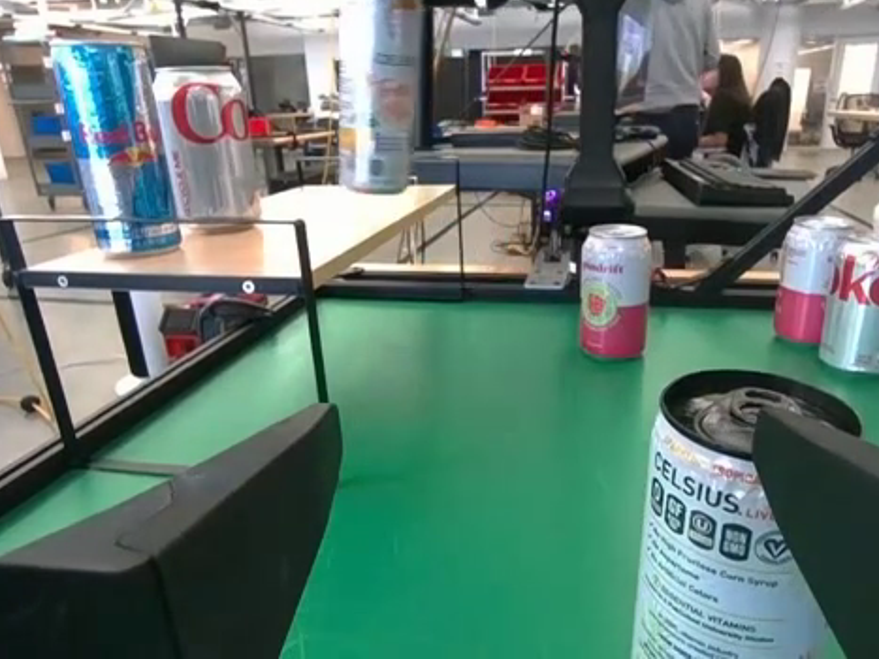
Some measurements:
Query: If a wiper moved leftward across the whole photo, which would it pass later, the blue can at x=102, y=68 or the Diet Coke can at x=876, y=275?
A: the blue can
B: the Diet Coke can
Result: A: the blue can
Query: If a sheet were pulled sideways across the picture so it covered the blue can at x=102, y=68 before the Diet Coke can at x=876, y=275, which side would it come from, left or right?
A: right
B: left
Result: B: left
